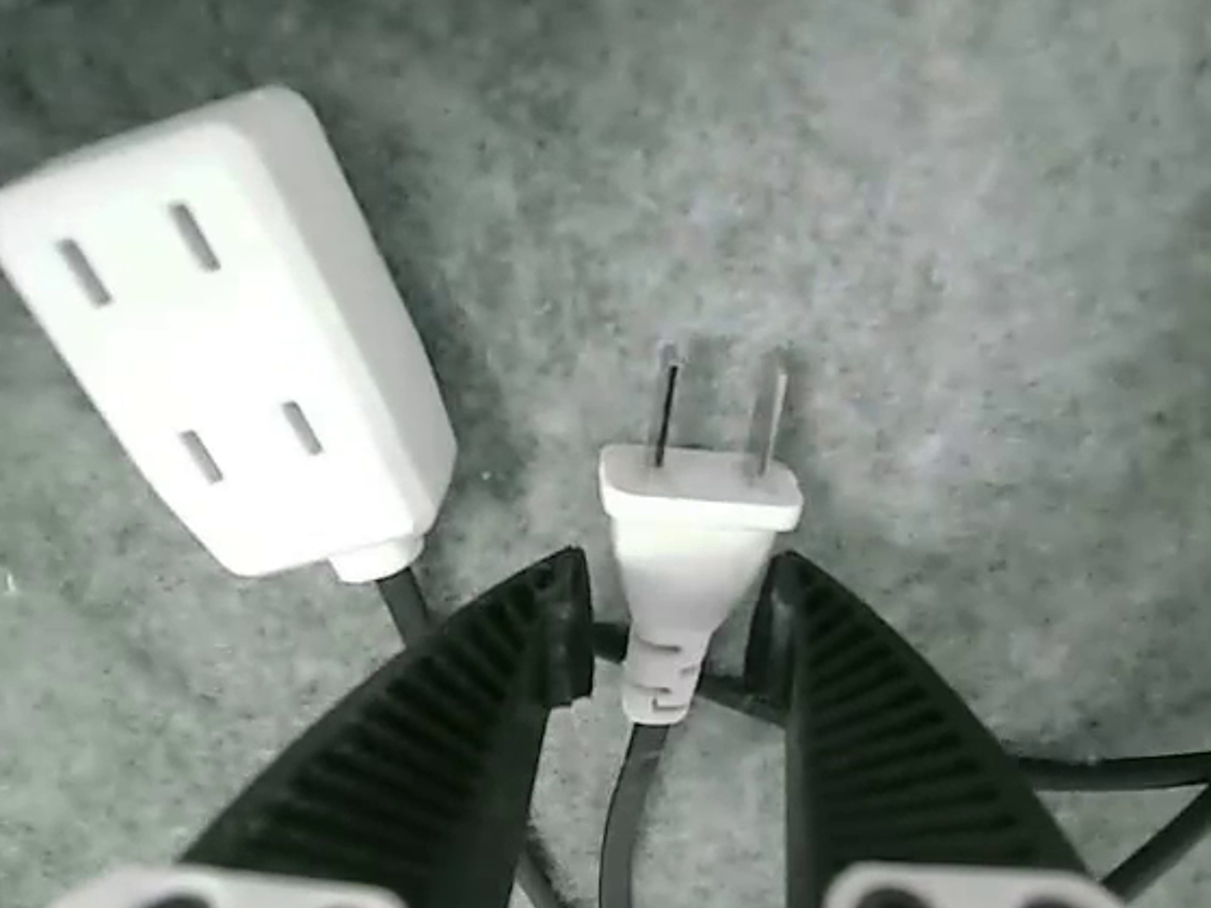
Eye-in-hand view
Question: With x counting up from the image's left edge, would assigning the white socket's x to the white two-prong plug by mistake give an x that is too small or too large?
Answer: too small

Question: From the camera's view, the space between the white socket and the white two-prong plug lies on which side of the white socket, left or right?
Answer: right

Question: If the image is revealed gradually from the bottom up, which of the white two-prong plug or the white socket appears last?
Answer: the white socket

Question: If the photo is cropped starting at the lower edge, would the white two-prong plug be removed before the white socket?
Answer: yes

